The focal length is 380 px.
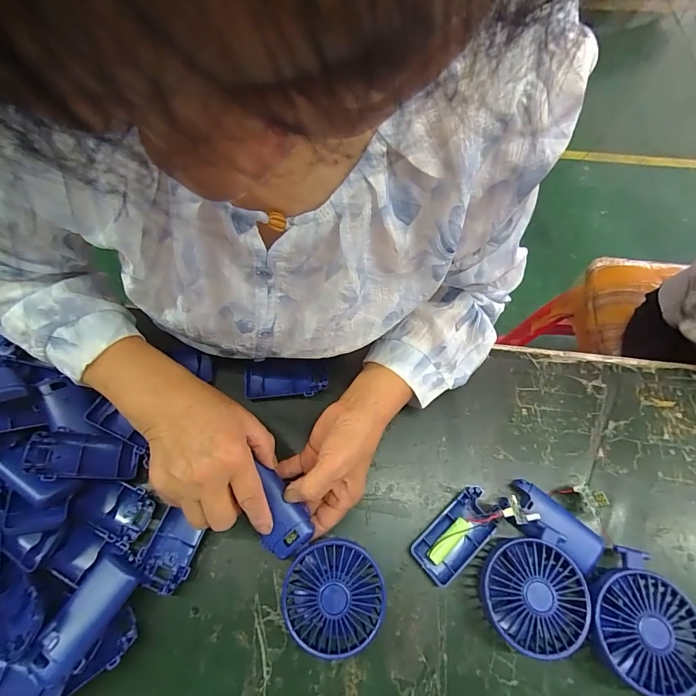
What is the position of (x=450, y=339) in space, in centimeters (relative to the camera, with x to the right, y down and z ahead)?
(10.6, -0.9, 39.7)

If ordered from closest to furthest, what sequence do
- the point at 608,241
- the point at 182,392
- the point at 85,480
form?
the point at 182,392, the point at 85,480, the point at 608,241

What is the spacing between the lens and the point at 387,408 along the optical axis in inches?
14.50

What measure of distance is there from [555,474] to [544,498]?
0.127 feet

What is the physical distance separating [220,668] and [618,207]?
5.947ft

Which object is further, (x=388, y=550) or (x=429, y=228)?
(x=388, y=550)

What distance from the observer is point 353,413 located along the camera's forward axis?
14.12 inches

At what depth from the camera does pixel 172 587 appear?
35.1cm

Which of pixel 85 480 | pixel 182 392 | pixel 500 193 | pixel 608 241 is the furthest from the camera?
pixel 608 241

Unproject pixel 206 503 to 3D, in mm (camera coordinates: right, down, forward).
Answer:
(-112, 123, 303)

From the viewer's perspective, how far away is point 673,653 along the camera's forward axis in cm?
30.8

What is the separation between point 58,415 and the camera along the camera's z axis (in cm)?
38.5

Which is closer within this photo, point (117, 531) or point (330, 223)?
point (330, 223)

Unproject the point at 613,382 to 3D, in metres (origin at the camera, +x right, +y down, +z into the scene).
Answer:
(0.309, 0.041, 0.446)

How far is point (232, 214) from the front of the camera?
0.250 meters

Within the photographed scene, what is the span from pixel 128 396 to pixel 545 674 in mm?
431

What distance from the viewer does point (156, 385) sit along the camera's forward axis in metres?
0.315

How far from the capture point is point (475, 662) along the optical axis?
0.341m

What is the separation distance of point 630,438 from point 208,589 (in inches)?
18.30

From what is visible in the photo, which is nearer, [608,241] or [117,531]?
[117,531]

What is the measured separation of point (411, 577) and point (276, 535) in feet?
0.455

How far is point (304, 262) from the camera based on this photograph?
28.6 cm
